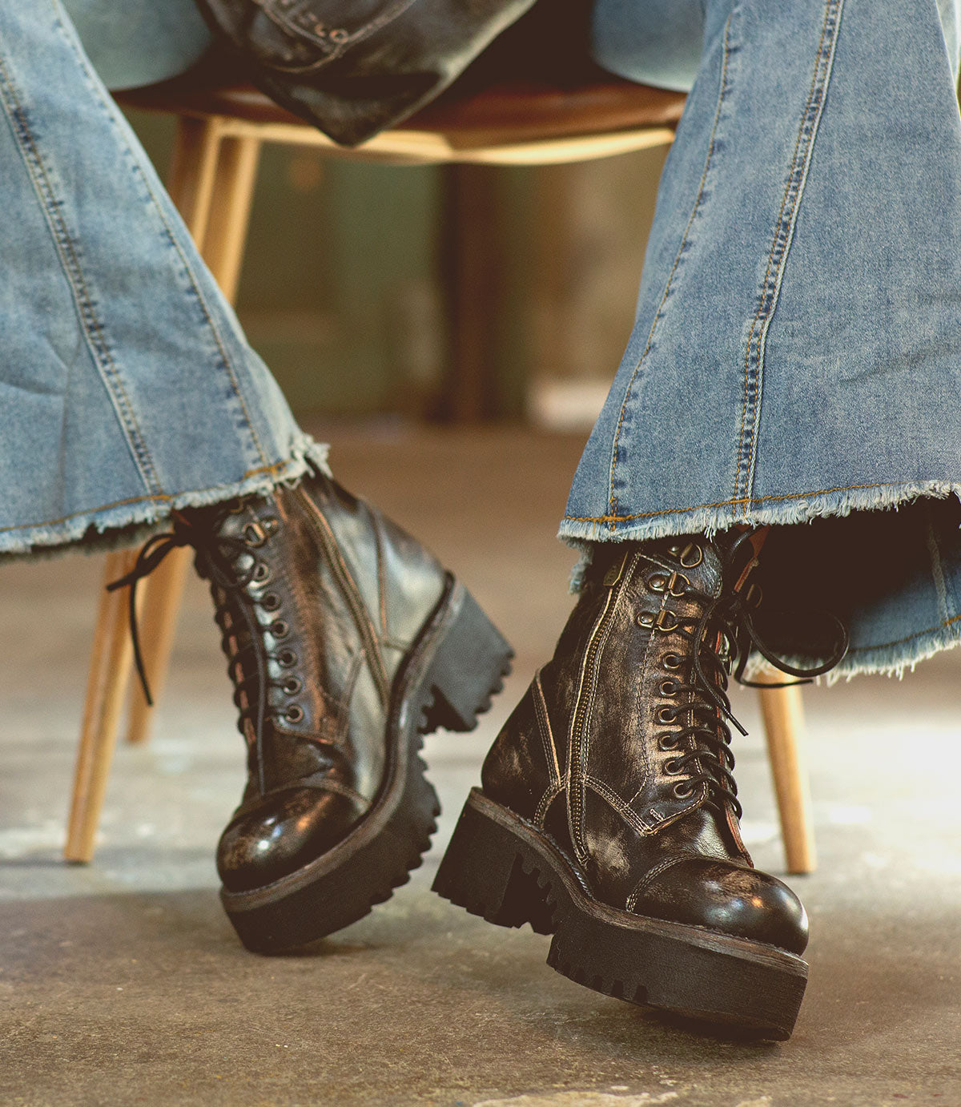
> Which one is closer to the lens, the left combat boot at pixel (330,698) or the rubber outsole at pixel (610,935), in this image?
rubber outsole
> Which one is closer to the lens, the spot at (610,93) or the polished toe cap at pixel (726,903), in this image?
polished toe cap at pixel (726,903)
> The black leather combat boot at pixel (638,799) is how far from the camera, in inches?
40.6
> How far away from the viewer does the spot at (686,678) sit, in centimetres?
105.6
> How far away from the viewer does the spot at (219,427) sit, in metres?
1.161
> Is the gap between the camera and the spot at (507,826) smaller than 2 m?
Yep
